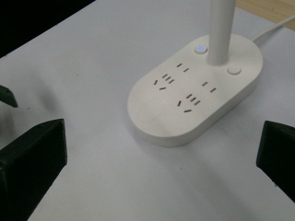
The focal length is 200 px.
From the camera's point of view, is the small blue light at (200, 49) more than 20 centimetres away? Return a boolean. true
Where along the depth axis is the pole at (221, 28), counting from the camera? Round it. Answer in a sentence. The estimated depth of the pole at (221, 28) from the camera is 20 centimetres.
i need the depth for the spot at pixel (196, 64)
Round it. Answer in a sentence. Relative to the camera, the spot at pixel (196, 64) sits at a depth of 25 centimetres.
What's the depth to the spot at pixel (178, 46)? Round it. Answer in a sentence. Seen from the camera, the spot at pixel (178, 46) lies at a depth of 32 centimetres.
